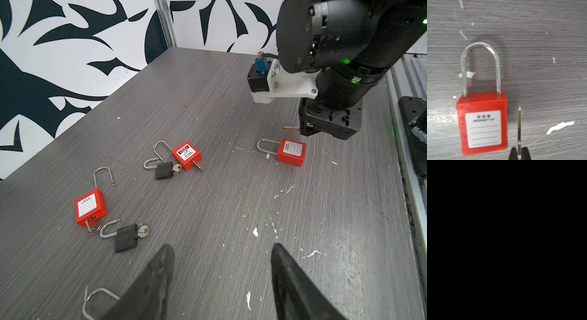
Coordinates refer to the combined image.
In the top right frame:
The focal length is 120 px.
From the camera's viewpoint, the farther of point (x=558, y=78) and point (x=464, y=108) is point (x=558, y=78).
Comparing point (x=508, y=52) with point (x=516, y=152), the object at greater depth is point (x=508, y=52).
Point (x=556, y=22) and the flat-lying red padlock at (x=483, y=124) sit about 10.4 centimeters from each other.
